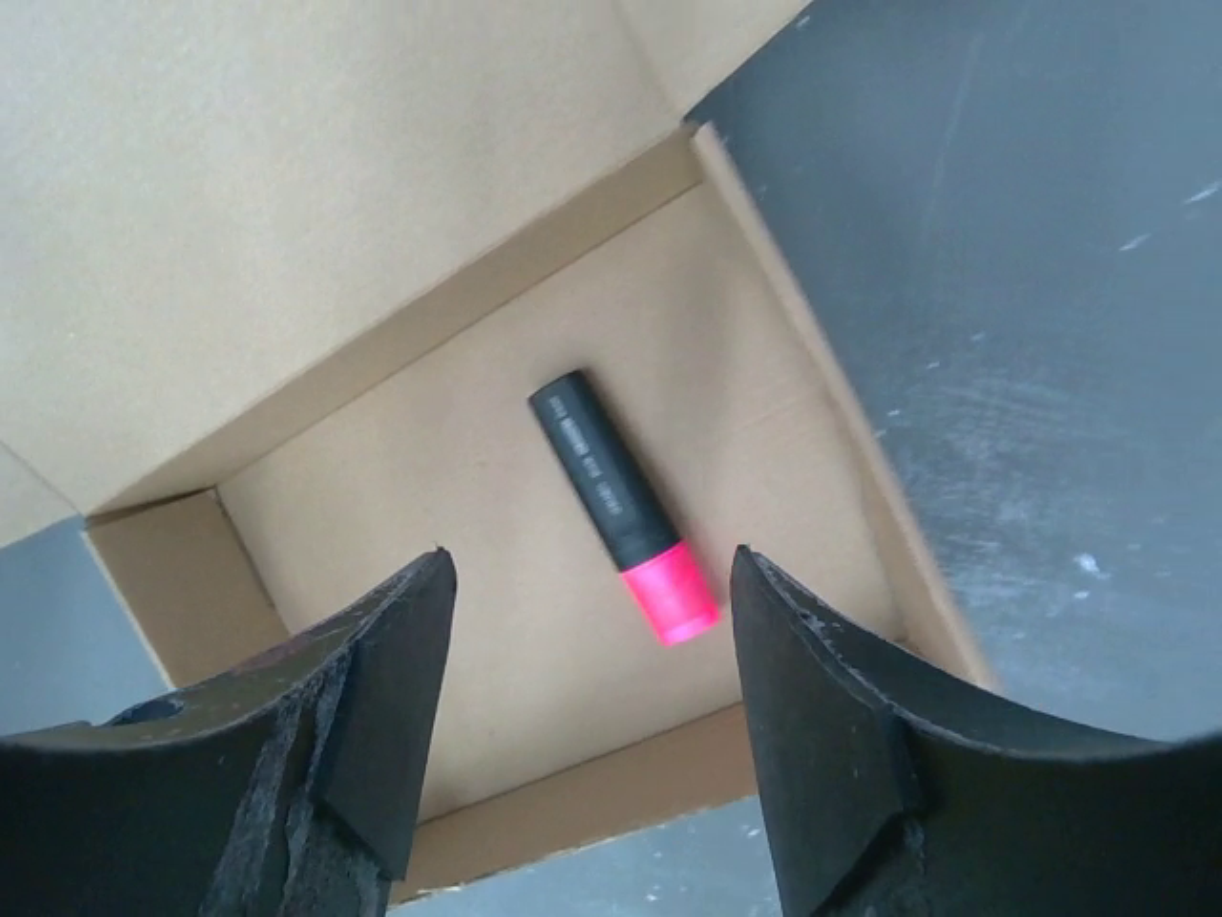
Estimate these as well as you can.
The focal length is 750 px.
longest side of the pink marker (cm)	11
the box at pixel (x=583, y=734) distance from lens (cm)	31
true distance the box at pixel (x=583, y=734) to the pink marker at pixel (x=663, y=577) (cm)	9
